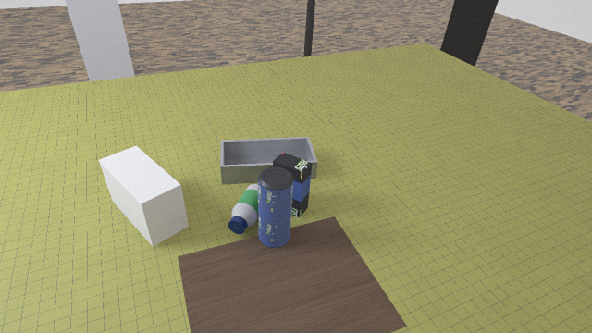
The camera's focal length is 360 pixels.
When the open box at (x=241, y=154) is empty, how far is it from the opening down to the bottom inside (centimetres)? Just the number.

3.8

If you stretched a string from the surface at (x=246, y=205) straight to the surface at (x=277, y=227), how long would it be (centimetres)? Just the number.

7.9

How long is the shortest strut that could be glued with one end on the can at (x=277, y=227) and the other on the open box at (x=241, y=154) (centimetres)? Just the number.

12.3

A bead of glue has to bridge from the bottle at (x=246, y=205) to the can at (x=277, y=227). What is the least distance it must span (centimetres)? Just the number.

1.2

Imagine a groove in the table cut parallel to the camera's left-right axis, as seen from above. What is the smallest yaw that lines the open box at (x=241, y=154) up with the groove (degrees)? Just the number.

9

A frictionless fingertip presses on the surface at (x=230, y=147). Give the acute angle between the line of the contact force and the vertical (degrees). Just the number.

90

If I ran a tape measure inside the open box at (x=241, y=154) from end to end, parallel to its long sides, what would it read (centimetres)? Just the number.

18.0

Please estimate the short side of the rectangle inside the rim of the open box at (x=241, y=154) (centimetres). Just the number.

8.3

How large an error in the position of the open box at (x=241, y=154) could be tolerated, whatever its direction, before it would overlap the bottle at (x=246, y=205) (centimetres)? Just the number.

4.9

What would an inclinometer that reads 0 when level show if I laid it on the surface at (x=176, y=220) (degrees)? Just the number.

90

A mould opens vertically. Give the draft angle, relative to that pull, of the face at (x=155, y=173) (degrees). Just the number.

90

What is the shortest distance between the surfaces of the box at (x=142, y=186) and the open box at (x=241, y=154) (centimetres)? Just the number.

11.0

